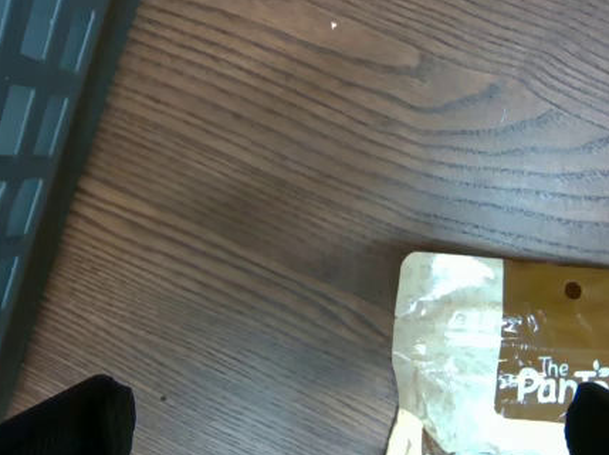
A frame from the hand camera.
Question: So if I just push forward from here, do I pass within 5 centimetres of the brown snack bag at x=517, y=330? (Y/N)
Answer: N

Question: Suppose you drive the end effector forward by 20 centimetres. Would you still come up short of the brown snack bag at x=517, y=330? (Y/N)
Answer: N

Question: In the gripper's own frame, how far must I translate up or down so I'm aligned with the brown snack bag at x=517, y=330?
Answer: down by 4.4 centimetres

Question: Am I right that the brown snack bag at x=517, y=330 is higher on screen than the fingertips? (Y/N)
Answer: Y

